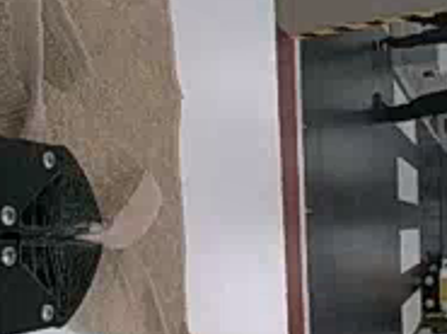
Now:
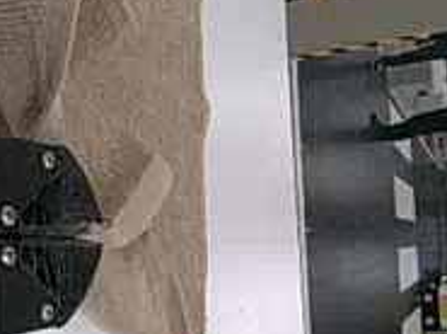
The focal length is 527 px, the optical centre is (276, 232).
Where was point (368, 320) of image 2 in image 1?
[366, 301]
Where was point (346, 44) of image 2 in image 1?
[350, 23]
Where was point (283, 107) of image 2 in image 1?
[269, 87]
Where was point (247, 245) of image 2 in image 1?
[226, 226]
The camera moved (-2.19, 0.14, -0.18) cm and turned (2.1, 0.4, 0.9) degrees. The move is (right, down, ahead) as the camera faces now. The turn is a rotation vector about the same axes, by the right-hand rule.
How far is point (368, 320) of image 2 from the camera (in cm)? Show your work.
Match in image 1: (366, 301)
Lens distortion: small
With the camera's turn undone = (366, 301) rotated by (-2.1, -0.4, -0.9) degrees = (364, 319)
Shift in x = 364 - 368 = -4 px, too small to triangulate
Estimated depth ~ 480.7 cm
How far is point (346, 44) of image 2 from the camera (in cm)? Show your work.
Match in image 1: (350, 23)
Lens distortion: small
With the camera's turn undone = (350, 23) rotated by (-2.1, -0.4, -0.9) degrees = (342, 44)
Shift in x = 342 - 346 = -4 px, too small to triangulate
Estimated depth ~ 281.3 cm
